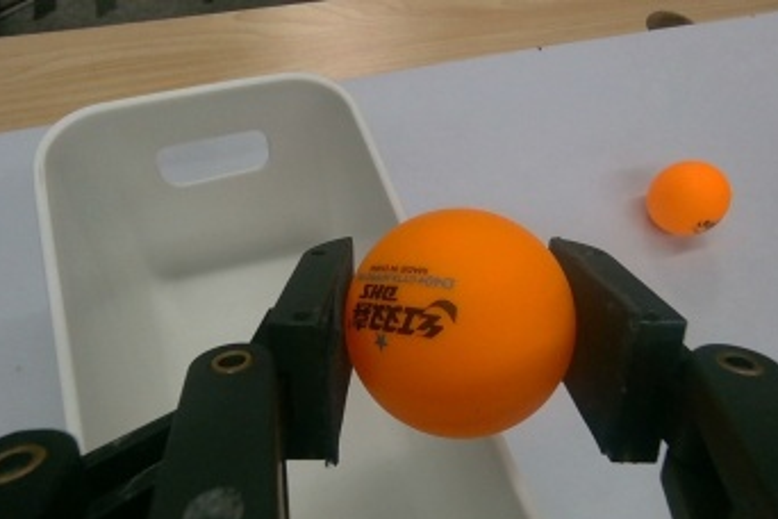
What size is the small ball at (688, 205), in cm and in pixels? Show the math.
True size ≈ 4.1 cm
Edge pixels: (688, 160), (688, 237)
Size in the image = 237 - 160 = 77 px
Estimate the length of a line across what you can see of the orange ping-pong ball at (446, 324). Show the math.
True size ≈ 4.1 cm
Edge pixels: (346, 324), (574, 324)
Size in the image = 574 - 346 = 228 px
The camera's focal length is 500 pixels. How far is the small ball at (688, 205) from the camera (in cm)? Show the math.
Distance = focal length × true size / size in the image = 500 × 4.1 / 77 = 26.6 cm
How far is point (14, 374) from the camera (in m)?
0.204
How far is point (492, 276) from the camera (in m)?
0.083
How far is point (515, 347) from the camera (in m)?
0.081
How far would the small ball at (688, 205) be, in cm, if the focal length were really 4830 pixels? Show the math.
Distance = focal length × true size / size in the image = 4830 × 4.1 / 77 = 257.2 cm
